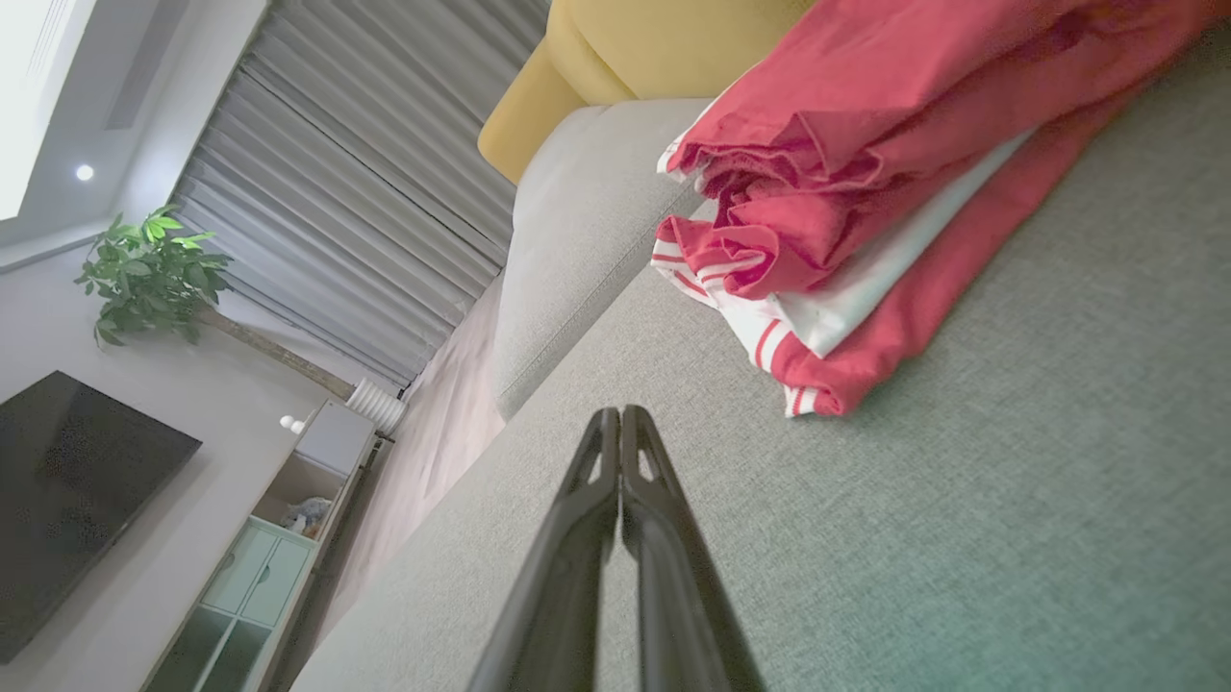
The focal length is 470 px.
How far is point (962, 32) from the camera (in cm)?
12.9
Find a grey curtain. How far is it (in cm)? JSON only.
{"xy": [338, 192], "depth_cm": 330.4}
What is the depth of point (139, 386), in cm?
244.2
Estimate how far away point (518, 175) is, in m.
2.815
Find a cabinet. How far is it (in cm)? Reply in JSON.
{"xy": [280, 538], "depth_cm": 210.8}
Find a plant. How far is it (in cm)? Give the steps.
Position in the image: (150, 270)
Opposite edges: (151, 214), (152, 330)
Size in pixels = sqrt((152 - 151)^2 + (330 - 214)^2) = 116 px
True size: about 68.1 cm
Distance from the camera = focal length * true size / size in pixels = 470 * 68.1 / 116 = 275.9 cm
